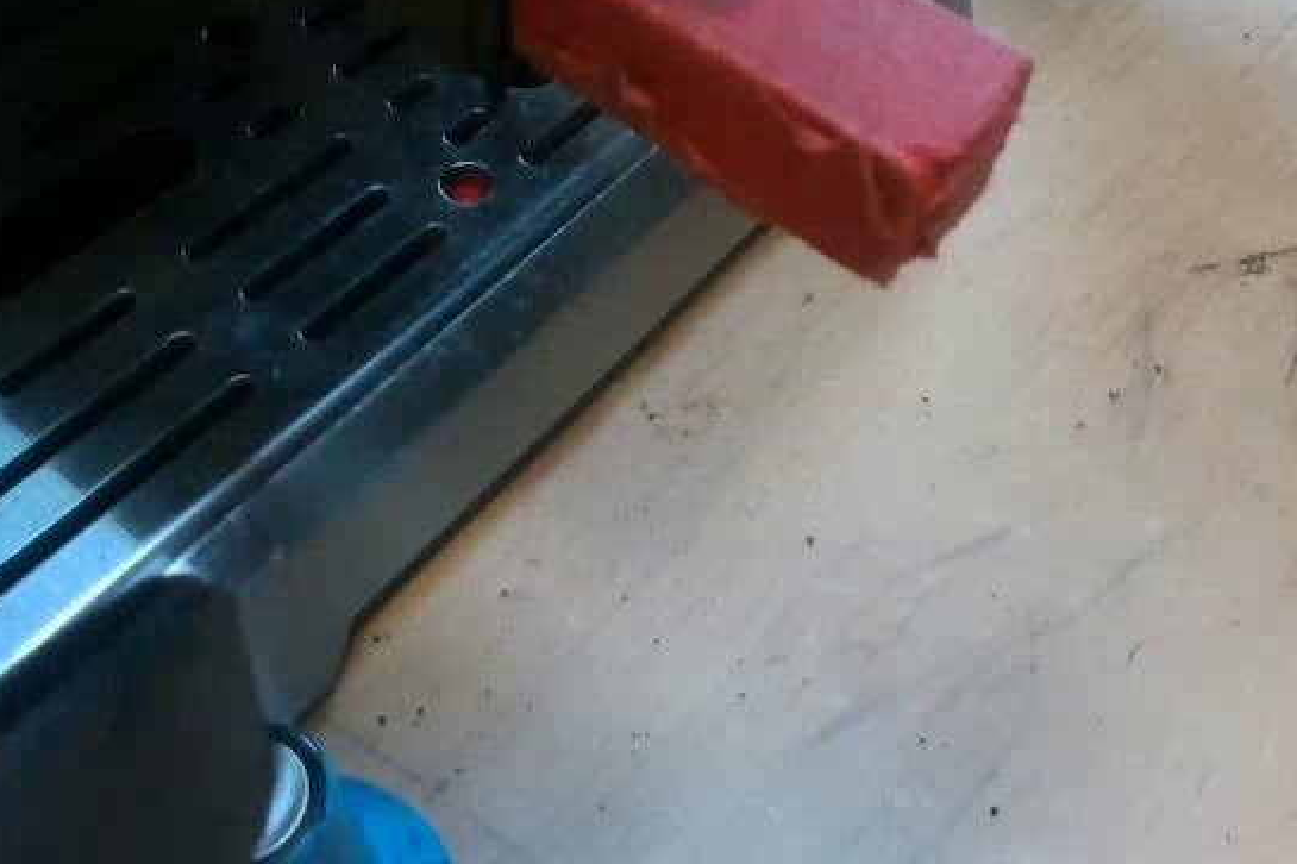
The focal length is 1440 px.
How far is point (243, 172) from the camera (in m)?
0.29
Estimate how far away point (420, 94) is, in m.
0.31
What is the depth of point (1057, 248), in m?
0.38
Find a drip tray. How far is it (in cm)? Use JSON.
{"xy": [308, 274], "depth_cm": 27.6}
